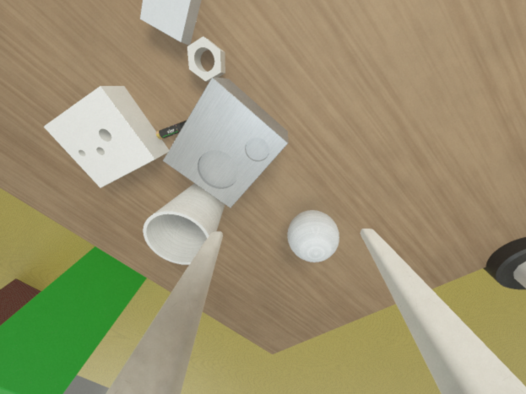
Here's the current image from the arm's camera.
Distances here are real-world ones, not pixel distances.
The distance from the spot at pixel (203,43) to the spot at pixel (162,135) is 11 centimetres.
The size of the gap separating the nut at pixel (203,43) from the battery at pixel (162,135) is 5 centimetres.
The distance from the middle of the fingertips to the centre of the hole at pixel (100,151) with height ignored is 22 centimetres.
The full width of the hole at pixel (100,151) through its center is 1 centimetre.
